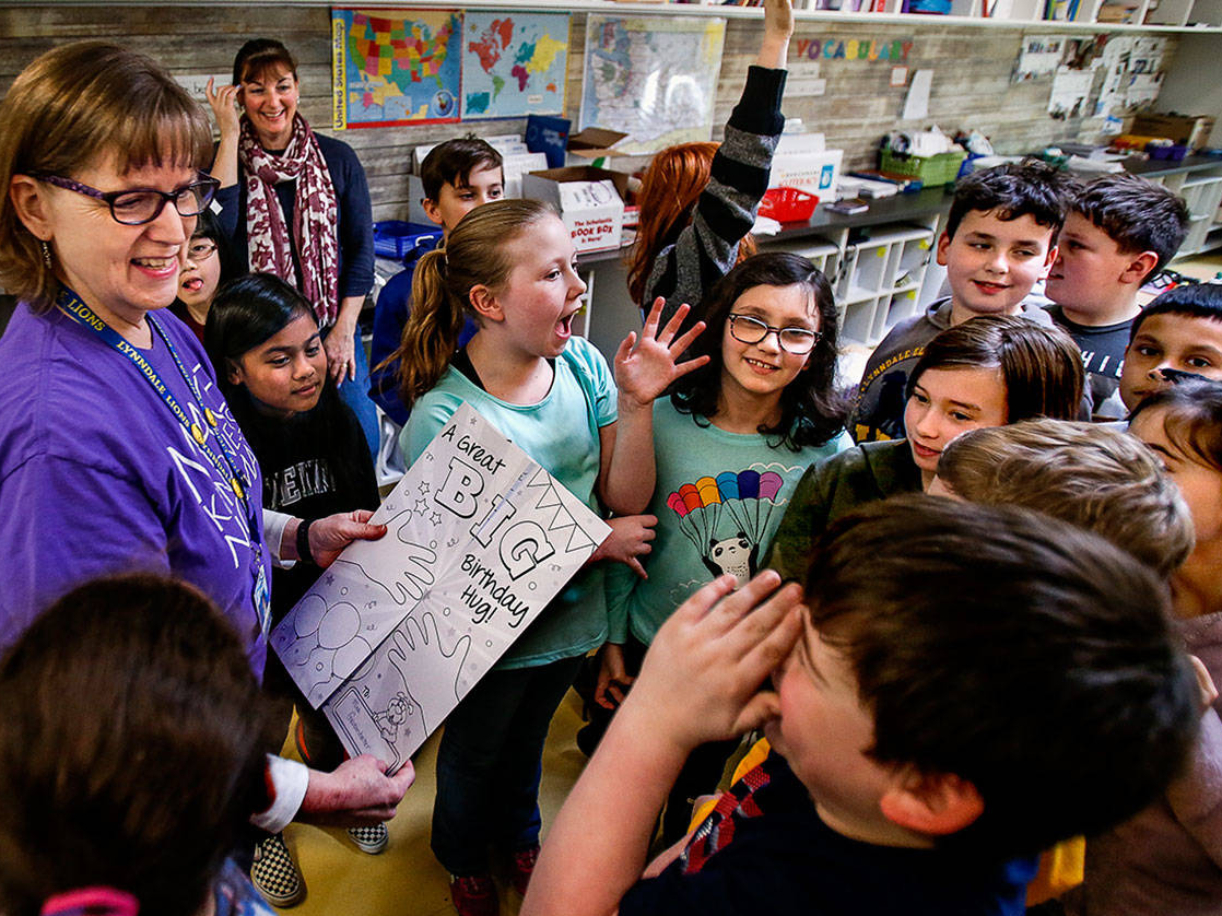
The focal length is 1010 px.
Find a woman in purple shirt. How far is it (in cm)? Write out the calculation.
Pixel: (116, 383)
Endpoints: (31, 65), (259, 821)
Span in the image = √((259 − 31)² + (821 − 65)²) = 790 px
True span ≈ 76.2 cm
Distance = focal length × true span / span in the image = 1010 × 76.2 / 790 = 97.4 cm
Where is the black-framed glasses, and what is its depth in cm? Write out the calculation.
Pixel: (143, 198)
Endpoints: (30, 175), (210, 201)
Span in the image = √((210 − 30)² + (201 − 175)²) = 182 px
True span ≈ 18.0 cm
Distance = focal length × true span / span in the image = 1010 × 18.0 / 182 = 99.9 cm
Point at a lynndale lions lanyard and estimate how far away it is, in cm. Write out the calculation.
Pixel: (189, 424)
Endpoints: (67, 288), (269, 629)
Span in the image = √((269 − 67)² + (629 − 288)²) = 396 px
True span ≈ 41.0 cm
Distance = focal length × true span / span in the image = 1010 × 41.0 / 396 = 104.6 cm
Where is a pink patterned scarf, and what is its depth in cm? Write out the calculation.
Pixel: (304, 218)
Endpoints: (247, 118), (325, 326)
Span in the image = √((325 − 247)² + (326 − 118)²) = 222 px
True span ≈ 51.7 cm
Distance = focal length × true span / span in the image = 1010 × 51.7 / 222 = 235.2 cm
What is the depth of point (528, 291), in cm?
141.0
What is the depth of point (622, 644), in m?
1.55
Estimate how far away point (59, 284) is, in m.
1.00
